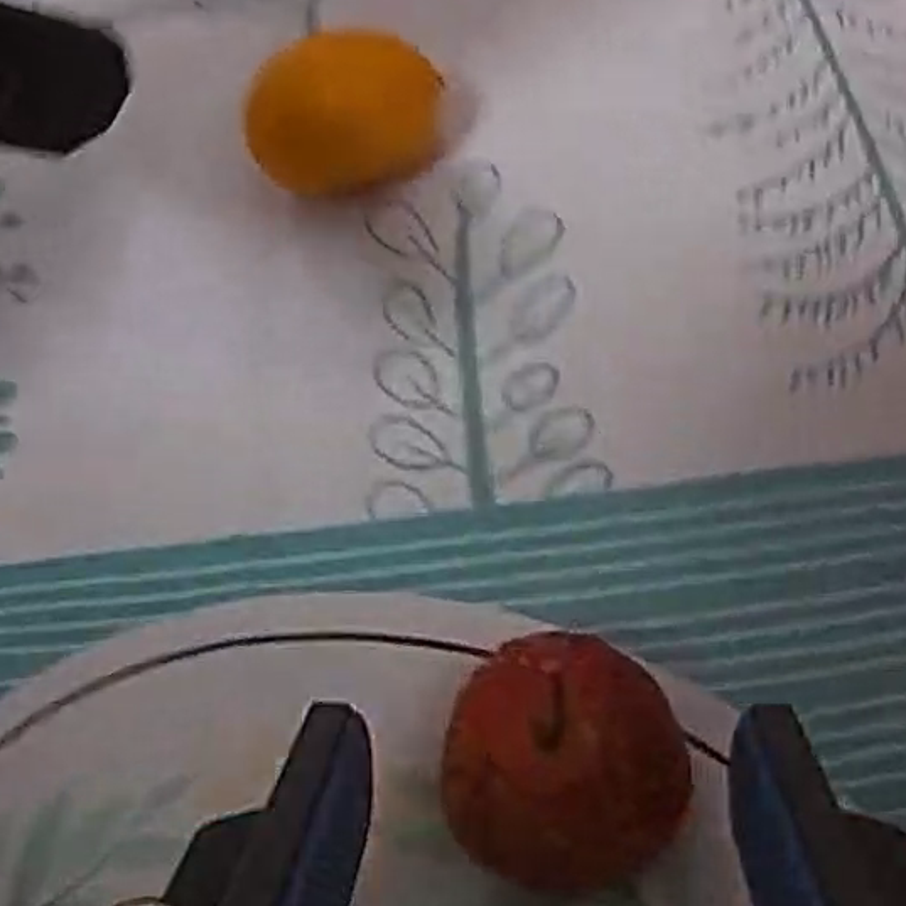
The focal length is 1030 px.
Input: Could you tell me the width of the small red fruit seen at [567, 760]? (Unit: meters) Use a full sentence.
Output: The breadth of the small red fruit seen at [567, 760] is about 0.031 meters.
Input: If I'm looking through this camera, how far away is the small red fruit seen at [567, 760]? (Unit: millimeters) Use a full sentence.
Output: The estimated depth of the small red fruit seen at [567, 760] from the camera is 116 millimeters.
